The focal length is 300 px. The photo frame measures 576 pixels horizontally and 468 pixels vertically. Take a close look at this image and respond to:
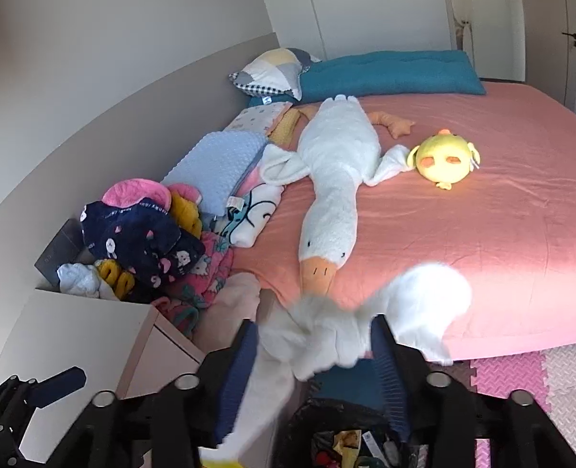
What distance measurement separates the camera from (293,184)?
0.984m

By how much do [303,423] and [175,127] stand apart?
45.95 inches

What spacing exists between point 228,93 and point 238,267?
46.14 inches

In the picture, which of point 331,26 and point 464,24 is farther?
point 464,24

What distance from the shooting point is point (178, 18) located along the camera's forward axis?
1.052 m

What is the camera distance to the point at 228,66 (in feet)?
4.909

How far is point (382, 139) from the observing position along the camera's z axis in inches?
41.60

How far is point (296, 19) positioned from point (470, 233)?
2454mm

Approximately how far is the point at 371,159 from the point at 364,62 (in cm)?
103.6

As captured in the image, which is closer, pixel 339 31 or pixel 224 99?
pixel 224 99

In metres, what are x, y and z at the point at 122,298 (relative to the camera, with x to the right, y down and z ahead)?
(-0.368, 0.134, 0.563)

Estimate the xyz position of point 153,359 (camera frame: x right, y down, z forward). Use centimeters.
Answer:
(-18.4, 16.3, 33.9)

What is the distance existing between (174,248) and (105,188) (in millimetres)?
391

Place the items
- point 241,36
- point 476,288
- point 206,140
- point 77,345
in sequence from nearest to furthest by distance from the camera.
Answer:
1. point 77,345
2. point 476,288
3. point 206,140
4. point 241,36

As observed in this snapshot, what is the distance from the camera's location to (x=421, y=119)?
113.3cm

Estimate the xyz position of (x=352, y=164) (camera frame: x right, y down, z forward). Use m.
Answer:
(0.183, -0.203, 0.816)

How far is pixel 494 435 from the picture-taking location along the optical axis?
0.178ft

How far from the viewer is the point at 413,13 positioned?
1.856 m

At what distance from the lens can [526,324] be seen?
0.590 meters

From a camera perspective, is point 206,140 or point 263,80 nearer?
point 206,140

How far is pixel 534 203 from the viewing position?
2.065ft

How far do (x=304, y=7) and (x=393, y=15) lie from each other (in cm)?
78.0

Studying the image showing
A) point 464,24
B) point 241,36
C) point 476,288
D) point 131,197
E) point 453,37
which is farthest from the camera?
point 464,24
